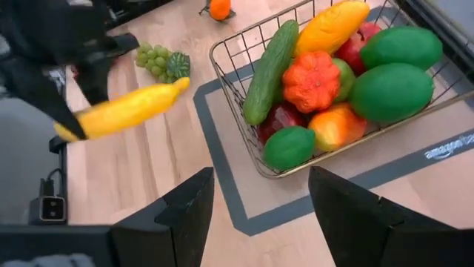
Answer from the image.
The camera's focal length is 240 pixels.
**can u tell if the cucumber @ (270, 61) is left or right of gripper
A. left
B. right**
B

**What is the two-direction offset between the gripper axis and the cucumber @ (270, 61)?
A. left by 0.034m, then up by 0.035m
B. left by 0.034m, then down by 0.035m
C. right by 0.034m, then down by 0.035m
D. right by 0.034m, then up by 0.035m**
D

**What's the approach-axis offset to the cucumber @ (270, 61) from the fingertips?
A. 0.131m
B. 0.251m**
B

